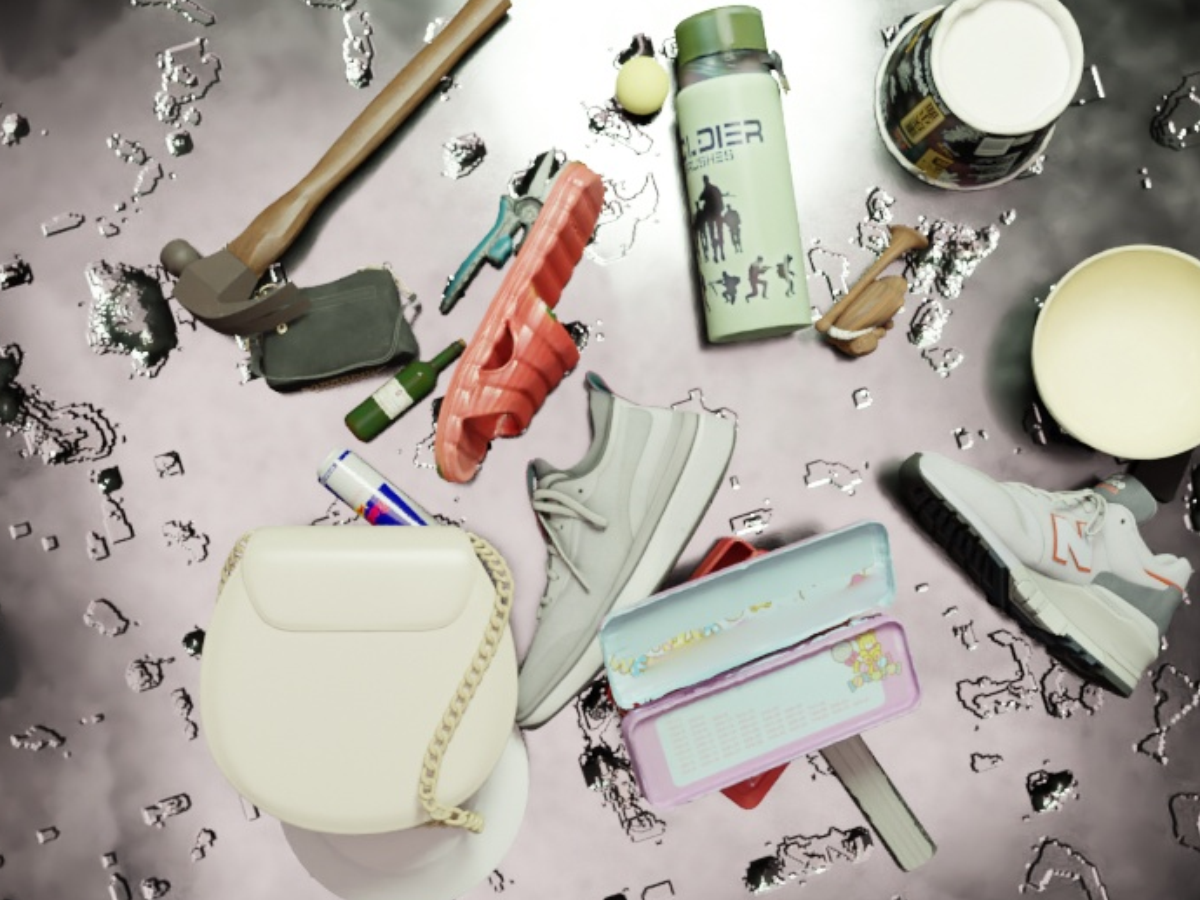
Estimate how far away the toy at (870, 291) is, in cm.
116.1
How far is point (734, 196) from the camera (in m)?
1.099
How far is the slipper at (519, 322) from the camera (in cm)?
112.7
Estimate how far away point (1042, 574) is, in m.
1.109
